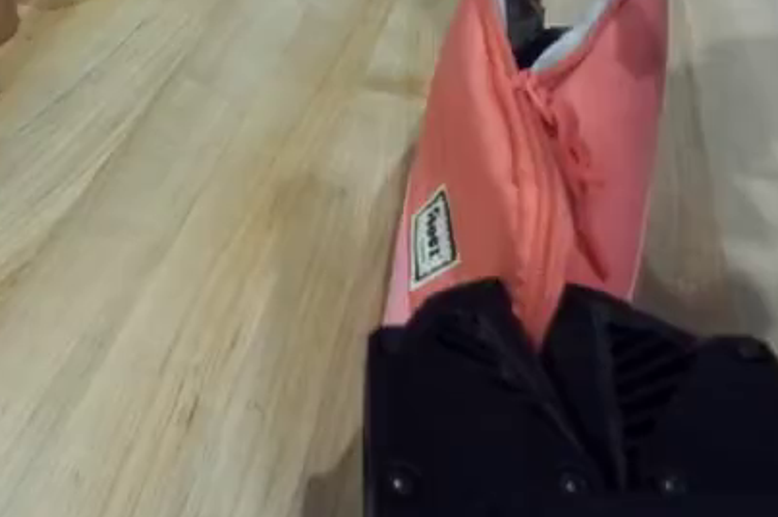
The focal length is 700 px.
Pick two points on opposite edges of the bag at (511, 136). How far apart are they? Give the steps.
Physical span ≈ 7.9 cm
Edge pixels: (423, 123), (652, 158)
Apparent span = sqrt((652 - 423)^2 + (158 - 123)^2) = 232 px
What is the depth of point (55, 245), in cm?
27.3
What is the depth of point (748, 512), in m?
0.092
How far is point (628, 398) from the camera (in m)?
0.126
